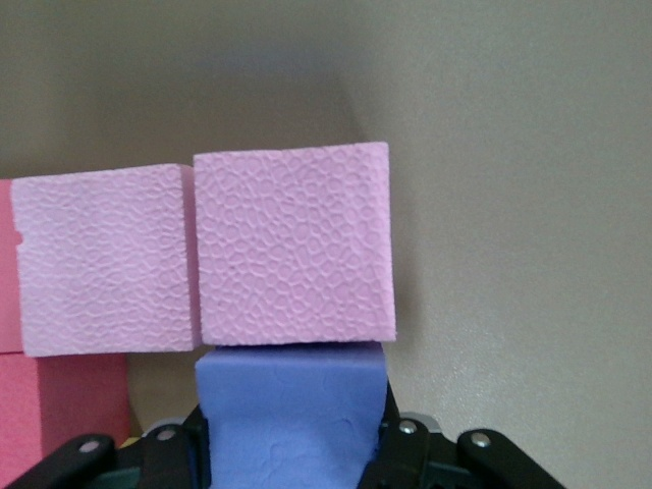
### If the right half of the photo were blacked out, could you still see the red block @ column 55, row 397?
yes

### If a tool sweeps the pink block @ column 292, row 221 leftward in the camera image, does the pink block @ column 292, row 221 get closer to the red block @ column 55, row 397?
yes

